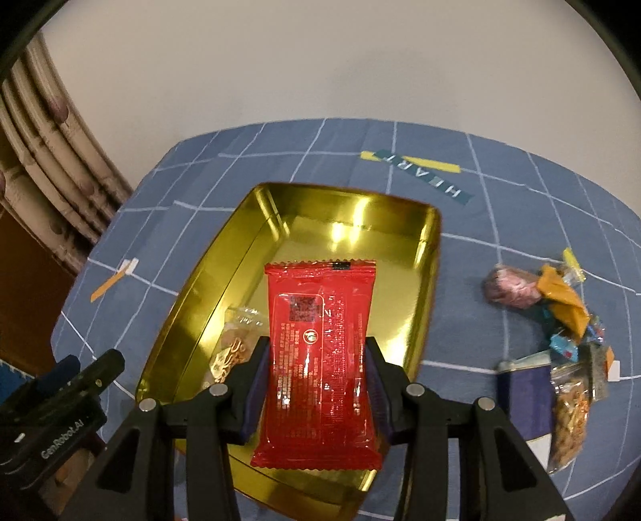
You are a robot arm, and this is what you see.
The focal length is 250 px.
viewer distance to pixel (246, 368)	0.09 m
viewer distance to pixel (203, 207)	0.31 m
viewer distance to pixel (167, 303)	0.23 m
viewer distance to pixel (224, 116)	0.42 m
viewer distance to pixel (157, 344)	0.16 m
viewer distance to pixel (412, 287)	0.19 m
